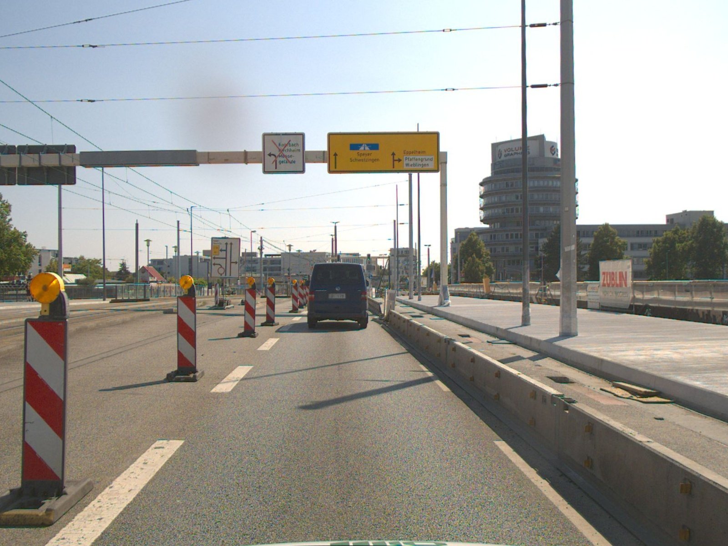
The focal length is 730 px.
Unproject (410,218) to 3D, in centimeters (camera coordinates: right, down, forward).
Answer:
(377, -419, 5933)

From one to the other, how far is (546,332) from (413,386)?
8.72 metres

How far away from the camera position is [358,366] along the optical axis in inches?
502

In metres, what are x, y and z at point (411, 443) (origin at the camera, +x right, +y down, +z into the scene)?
(0.44, 1.51, 6.81)

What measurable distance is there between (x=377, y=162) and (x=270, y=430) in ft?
104

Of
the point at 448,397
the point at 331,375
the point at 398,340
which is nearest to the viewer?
the point at 448,397

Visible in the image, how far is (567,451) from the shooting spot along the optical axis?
20.3ft

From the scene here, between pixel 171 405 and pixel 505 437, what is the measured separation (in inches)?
155

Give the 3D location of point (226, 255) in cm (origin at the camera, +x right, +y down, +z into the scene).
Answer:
(-708, -88, 3775)

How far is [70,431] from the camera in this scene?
4.67 m

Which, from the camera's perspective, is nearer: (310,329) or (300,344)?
(300,344)

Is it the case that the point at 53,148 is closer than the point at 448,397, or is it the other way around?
the point at 448,397

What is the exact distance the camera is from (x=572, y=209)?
1716 centimetres

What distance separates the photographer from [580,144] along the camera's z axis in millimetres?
16833

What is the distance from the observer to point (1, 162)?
3779cm

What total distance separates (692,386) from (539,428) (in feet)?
12.3

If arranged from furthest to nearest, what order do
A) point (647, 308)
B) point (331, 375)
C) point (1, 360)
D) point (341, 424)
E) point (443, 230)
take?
point (443, 230) > point (647, 308) > point (1, 360) > point (331, 375) > point (341, 424)

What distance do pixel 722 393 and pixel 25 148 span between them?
37.9 m

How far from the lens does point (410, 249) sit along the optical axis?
59327mm

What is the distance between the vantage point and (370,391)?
9.79 metres

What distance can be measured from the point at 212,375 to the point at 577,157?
10.3m

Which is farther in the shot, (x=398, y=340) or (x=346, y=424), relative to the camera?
(x=398, y=340)

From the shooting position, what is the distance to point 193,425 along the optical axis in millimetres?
7422
